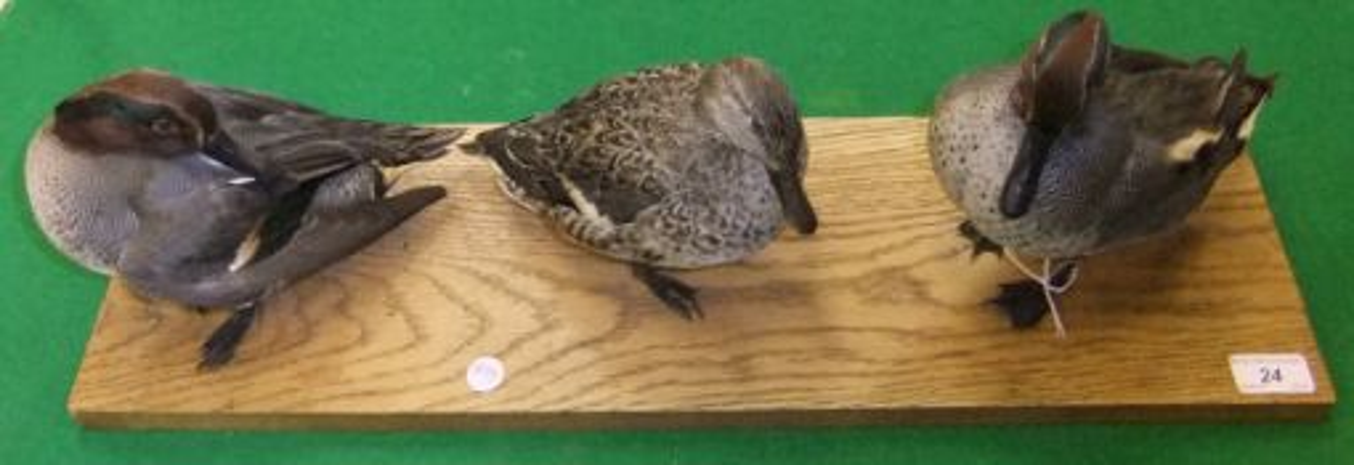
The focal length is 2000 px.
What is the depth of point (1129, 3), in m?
1.512
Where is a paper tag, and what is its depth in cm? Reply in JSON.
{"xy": [1273, 373], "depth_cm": 123.9}
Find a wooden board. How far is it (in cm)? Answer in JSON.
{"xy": [750, 341], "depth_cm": 125.4}
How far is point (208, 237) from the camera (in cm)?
114.7
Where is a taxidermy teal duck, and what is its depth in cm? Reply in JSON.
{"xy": [213, 192], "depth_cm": 113.6}
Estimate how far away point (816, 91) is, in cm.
147.2
